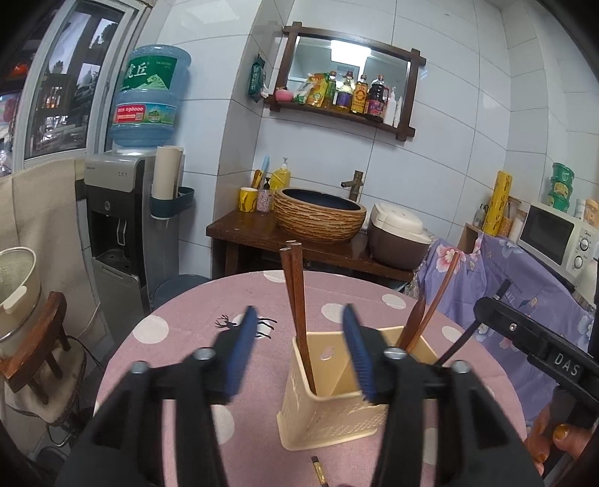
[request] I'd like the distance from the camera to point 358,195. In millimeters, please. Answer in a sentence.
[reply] The distance between the lens and point 358,195 is 1137 millimeters.
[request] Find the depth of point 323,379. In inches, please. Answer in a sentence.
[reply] Relative to the camera, point 323,379 sits at a depth of 8.8 inches.
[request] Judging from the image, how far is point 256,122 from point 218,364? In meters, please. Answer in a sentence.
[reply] Going straight from point 256,122 to point 218,364 covers 1.158 meters.
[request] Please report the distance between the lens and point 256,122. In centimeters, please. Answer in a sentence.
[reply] Measured from the camera, point 256,122 is 99.2 centimeters away.
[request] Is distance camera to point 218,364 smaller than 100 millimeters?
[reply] Yes
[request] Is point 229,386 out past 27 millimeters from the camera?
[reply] Yes
